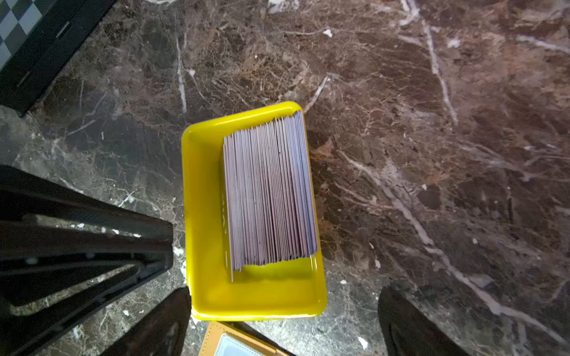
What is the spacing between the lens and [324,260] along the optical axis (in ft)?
0.528

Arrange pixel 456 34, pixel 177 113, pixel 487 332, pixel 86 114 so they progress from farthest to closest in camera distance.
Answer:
1. pixel 86 114
2. pixel 177 113
3. pixel 456 34
4. pixel 487 332

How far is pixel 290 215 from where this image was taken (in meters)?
0.123

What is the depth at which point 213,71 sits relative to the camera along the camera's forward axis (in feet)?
0.677

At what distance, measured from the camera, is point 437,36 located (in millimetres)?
163

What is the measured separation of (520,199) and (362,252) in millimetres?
112

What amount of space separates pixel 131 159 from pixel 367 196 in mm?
240

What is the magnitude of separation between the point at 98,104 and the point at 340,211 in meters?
0.297

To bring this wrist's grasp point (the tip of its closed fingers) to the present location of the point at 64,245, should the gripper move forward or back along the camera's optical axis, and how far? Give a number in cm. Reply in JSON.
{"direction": "back", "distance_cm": 1.9}

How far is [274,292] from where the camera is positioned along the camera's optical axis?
0.478 ft

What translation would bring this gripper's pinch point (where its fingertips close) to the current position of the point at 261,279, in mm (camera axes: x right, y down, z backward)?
(-17, 23, -72)

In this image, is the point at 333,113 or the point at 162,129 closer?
the point at 333,113

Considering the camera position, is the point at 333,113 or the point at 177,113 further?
the point at 177,113

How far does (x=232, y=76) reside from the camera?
201mm

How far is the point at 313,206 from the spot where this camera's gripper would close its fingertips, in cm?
5.2

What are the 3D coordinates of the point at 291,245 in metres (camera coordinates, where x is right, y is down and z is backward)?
(0.005, 0.034, -0.121)

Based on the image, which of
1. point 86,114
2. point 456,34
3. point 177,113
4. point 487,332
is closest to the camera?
point 487,332

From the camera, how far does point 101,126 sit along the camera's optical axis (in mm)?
231

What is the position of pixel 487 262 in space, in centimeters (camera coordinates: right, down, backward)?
(14.1, 5.0, -13.8)

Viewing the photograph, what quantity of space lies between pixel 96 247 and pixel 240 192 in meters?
0.073

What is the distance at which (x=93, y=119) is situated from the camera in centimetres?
23.5

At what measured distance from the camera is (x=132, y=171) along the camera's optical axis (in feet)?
0.700

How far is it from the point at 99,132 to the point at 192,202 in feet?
0.590

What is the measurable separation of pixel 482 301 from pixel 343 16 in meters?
0.238

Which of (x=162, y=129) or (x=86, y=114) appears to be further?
(x=86, y=114)

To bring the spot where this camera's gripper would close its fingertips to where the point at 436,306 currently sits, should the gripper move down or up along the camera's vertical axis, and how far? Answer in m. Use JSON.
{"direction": "down", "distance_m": 0.030}

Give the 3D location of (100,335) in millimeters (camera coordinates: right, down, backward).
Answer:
(-181, 139, -197)
